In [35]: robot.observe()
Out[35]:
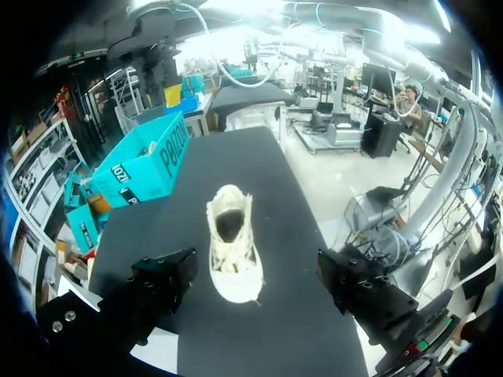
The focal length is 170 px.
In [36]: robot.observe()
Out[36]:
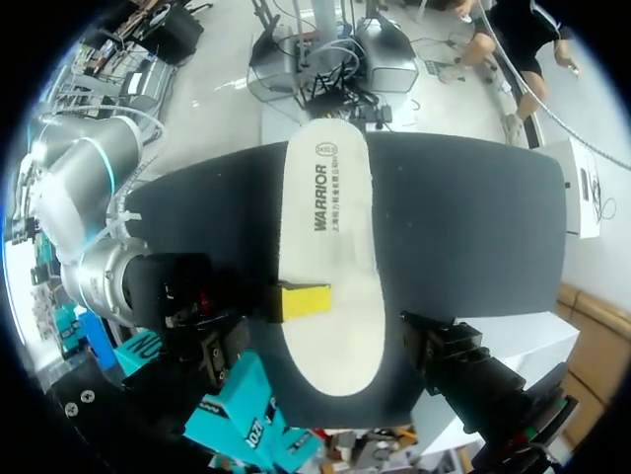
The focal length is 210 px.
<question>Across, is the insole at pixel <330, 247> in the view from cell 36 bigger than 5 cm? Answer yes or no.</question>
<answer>yes</answer>
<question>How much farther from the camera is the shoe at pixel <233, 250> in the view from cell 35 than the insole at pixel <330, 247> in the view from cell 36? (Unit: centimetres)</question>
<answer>10.2 cm</answer>
